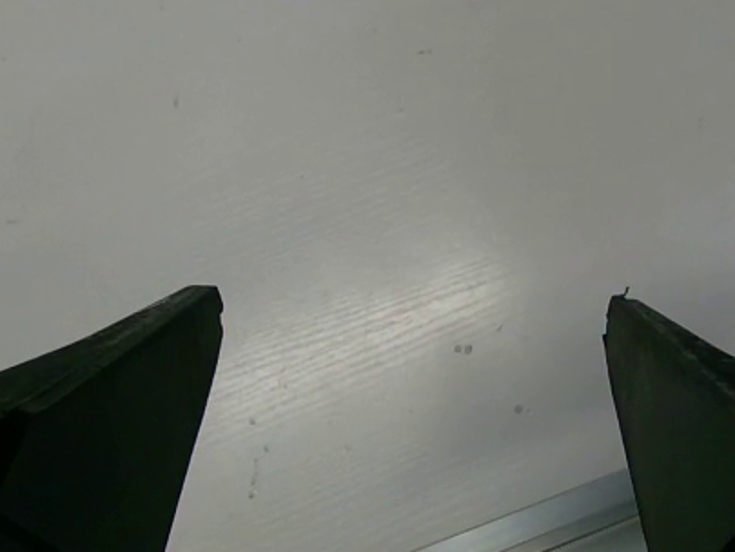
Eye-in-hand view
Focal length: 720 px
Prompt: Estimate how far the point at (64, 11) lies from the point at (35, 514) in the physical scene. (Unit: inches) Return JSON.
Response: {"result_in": 16.1}

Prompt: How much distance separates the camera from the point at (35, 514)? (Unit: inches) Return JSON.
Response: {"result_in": 3.5}

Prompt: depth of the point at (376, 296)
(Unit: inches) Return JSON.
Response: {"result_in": 14.8}

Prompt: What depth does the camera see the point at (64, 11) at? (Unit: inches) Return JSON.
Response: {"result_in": 16.8}

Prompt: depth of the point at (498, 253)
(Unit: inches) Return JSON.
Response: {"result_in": 14.3}

